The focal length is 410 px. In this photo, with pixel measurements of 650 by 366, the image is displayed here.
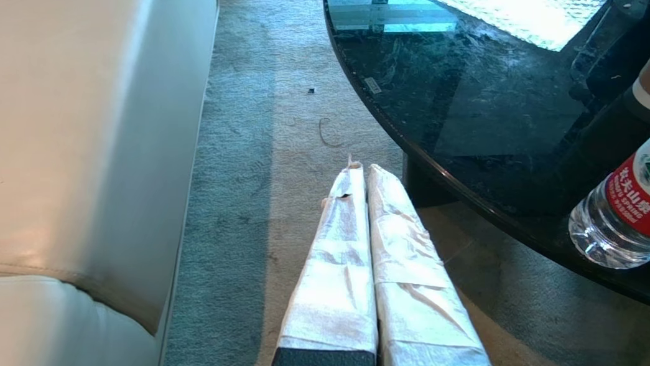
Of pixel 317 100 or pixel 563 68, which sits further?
pixel 317 100

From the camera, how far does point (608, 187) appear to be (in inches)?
11.72

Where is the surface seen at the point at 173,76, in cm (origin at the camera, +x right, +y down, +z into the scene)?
(-23.3, -16.2, 62.7)

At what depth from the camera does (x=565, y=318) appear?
0.743m

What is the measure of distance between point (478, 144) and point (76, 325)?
0.417 metres

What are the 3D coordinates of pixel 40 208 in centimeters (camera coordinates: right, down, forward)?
(-27.2, 2.4, 38.3)

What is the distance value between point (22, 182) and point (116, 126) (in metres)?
0.106

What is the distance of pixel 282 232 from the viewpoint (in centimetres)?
84.6

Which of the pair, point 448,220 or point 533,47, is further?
point 448,220

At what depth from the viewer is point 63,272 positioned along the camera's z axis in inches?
14.38

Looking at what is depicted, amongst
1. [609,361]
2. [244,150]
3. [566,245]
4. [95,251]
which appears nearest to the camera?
[566,245]

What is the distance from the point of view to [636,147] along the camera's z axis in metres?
0.407

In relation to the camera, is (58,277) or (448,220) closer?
(58,277)

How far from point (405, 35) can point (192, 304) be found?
60.0 centimetres

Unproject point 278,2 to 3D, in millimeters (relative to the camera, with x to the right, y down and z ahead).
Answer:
(-149, -571, 1303)

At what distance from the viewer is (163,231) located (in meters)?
0.545

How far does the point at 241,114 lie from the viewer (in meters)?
1.032

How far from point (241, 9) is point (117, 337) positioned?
110.8 cm

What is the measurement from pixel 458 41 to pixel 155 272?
0.479m

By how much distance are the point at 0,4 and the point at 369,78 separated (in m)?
0.478

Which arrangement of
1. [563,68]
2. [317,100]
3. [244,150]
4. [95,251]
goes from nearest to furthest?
[95,251], [563,68], [244,150], [317,100]

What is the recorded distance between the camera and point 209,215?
0.869 metres

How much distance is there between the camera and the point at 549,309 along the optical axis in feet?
2.469
